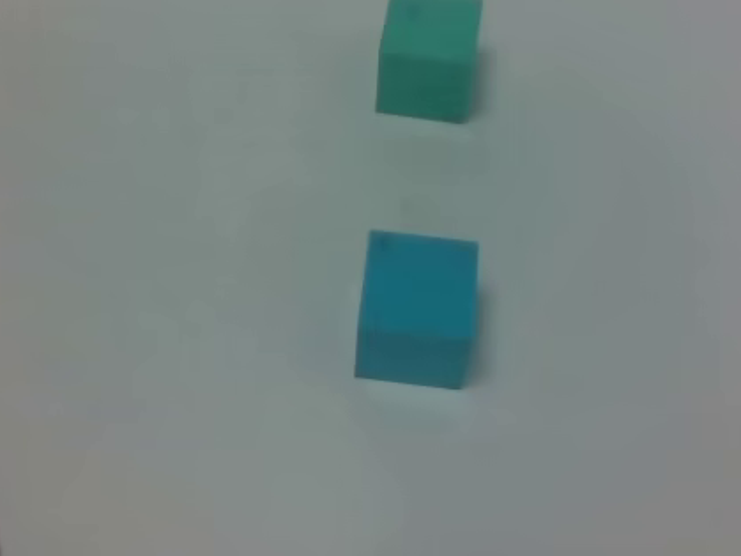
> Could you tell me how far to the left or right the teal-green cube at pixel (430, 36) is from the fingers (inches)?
right: 2 inches
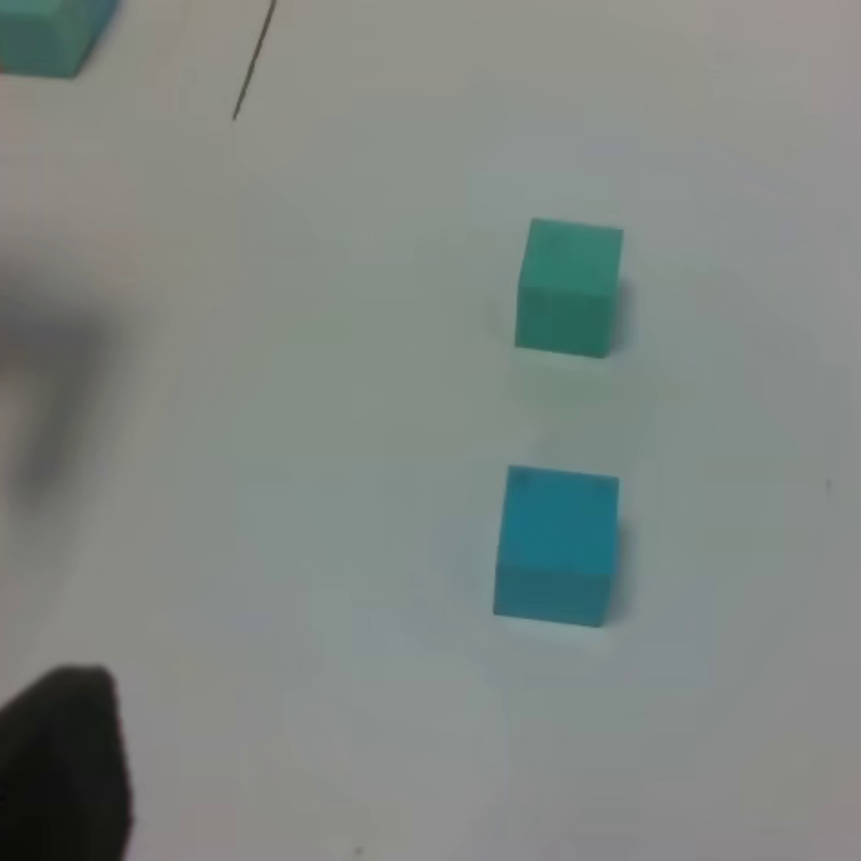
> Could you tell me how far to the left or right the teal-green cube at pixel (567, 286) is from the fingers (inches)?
right: 2 inches
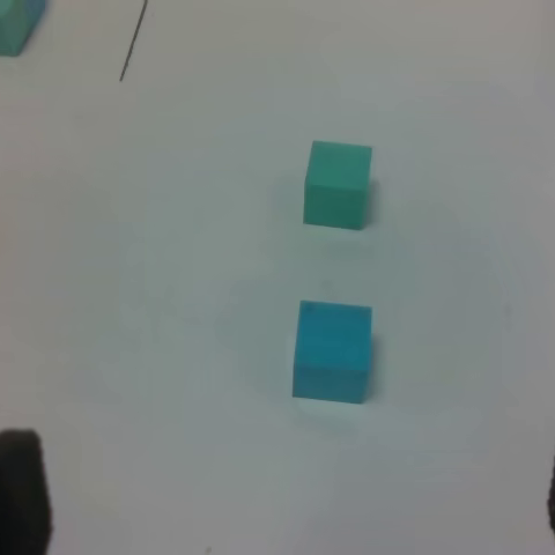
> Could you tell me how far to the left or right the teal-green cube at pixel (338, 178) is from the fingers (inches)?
right: 2 inches
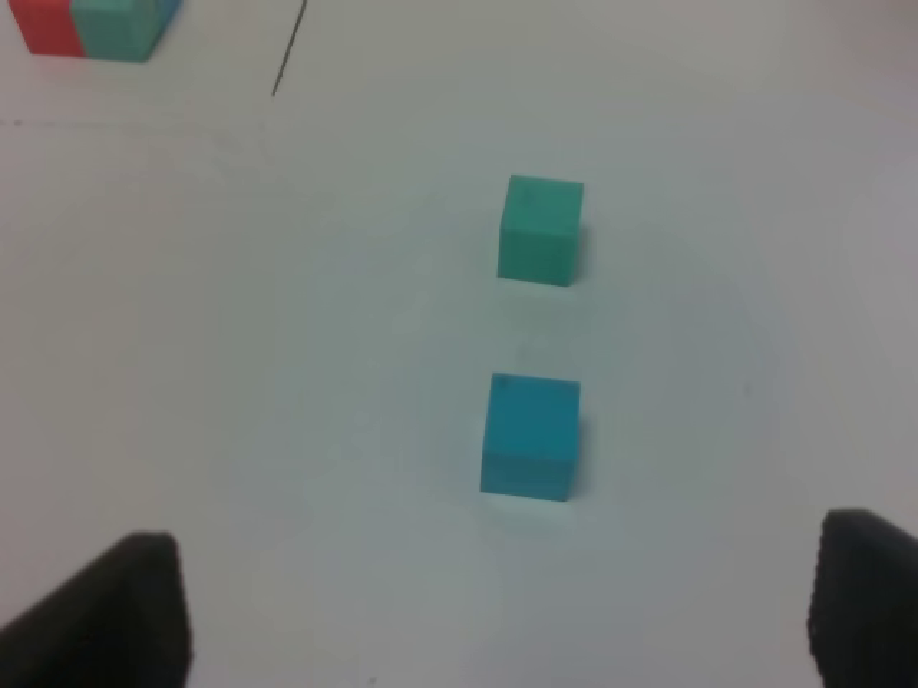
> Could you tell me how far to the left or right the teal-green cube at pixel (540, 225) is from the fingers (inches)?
right: 2 inches
